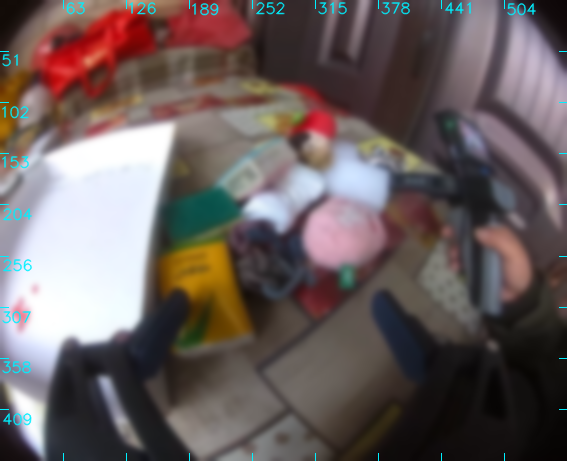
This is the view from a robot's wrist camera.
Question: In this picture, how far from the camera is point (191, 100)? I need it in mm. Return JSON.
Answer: {"value_mm": 404}

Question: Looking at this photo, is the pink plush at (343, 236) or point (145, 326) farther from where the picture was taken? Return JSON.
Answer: {"value": "pink plush at (343, 236)"}

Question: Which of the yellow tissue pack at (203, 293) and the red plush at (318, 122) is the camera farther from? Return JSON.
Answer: {"value": "red plush"}

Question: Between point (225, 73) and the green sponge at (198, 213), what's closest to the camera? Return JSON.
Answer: {"value": "green sponge at (198, 213)"}

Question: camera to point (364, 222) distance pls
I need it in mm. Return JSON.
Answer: {"value_mm": 157}

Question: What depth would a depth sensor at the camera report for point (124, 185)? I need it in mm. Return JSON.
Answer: {"value_mm": 199}

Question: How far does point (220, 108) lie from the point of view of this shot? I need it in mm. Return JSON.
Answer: {"value_mm": 377}

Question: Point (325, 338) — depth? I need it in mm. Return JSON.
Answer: {"value_mm": 139}

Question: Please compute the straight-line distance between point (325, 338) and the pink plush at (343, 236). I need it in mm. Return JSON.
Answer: {"value_mm": 73}

